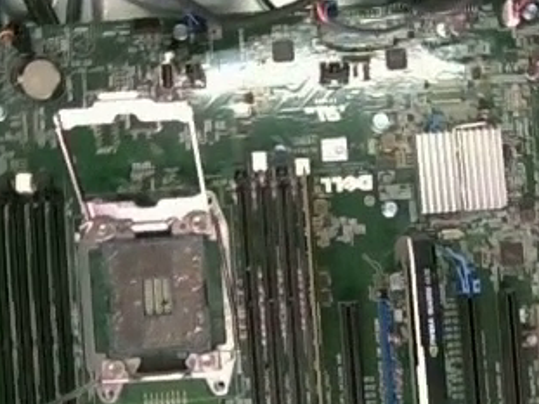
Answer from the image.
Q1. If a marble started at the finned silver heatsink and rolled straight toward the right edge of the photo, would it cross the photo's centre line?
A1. No.

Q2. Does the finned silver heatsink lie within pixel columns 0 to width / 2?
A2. No.

